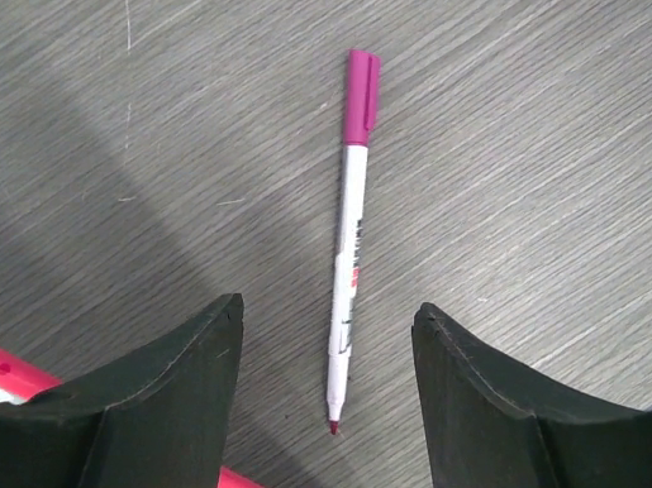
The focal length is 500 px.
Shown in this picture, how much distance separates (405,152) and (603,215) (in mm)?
95

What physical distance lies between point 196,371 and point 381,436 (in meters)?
0.145

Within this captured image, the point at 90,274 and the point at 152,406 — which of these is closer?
the point at 152,406

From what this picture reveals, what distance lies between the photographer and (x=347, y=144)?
0.721 feet

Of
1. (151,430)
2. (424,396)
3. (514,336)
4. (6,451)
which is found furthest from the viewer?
(514,336)

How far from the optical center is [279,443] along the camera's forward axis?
0.728 ft

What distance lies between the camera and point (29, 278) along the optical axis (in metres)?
0.223

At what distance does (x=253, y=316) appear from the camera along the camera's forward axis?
8.76 inches

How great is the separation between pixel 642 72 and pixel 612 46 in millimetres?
19

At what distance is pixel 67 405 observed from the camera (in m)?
0.070

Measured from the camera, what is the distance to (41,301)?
223 millimetres

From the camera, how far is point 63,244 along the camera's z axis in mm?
223

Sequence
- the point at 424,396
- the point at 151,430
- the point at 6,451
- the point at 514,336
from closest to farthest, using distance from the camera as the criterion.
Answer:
1. the point at 6,451
2. the point at 151,430
3. the point at 424,396
4. the point at 514,336

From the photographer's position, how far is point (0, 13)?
0.733 ft

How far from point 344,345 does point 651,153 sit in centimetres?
16.5

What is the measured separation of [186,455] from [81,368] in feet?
0.499

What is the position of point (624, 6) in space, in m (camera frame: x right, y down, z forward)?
(0.137, -0.109, 0.224)

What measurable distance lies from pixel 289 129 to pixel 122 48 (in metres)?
0.083

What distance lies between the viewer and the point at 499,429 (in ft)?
0.237

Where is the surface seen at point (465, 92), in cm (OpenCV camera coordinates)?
(6.3, -6.8, 22.3)

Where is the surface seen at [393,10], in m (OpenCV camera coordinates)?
(0.030, -0.105, 0.224)

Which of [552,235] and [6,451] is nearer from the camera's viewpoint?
[6,451]

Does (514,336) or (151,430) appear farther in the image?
(514,336)
